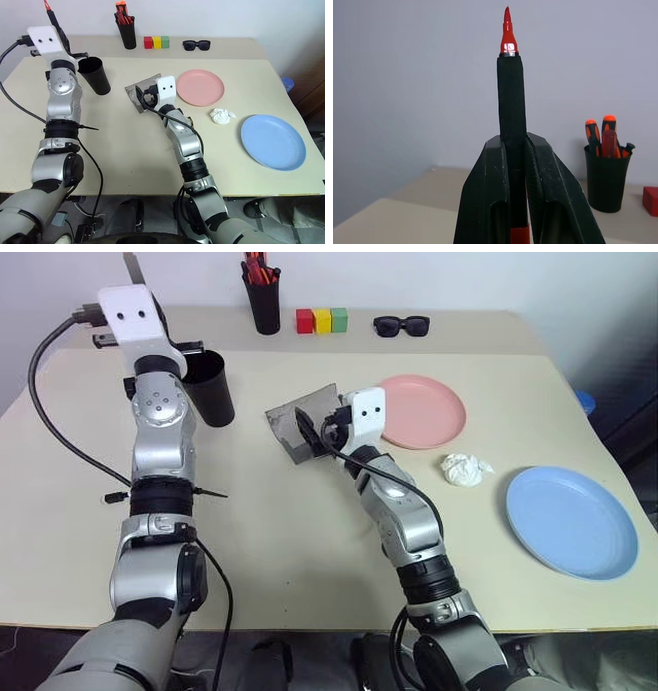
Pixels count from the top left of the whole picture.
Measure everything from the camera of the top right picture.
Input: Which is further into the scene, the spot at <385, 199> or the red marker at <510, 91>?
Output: the spot at <385, 199>
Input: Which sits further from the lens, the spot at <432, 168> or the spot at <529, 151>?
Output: the spot at <432, 168>
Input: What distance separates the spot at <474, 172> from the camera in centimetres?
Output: 7.0 centimeters
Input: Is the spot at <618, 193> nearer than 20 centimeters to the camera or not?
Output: no
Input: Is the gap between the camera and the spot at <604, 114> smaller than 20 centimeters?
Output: no
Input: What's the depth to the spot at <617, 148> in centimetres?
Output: 36.6 centimeters
